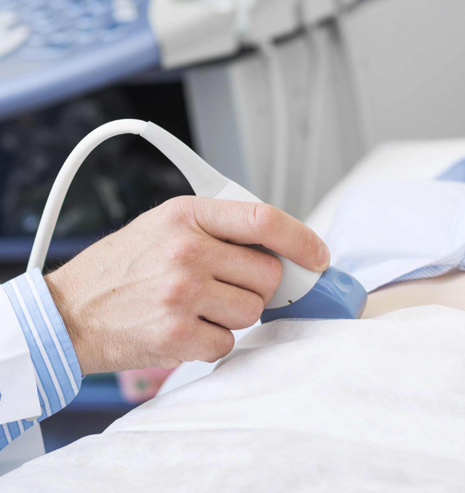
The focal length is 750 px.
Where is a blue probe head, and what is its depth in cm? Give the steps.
Location: (325, 299)
Edge pixels: (260, 319), (364, 289)
Apparent size = sqrt((364 - 260)^2 + (319 - 289)^2) = 108 px
True size: about 6.3 cm
Distance from the camera = focal length * true size / apparent size = 750 * 6.3 / 108 = 43.8 cm
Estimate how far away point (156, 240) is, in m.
0.424
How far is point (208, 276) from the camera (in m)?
0.414
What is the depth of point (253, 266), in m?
0.416
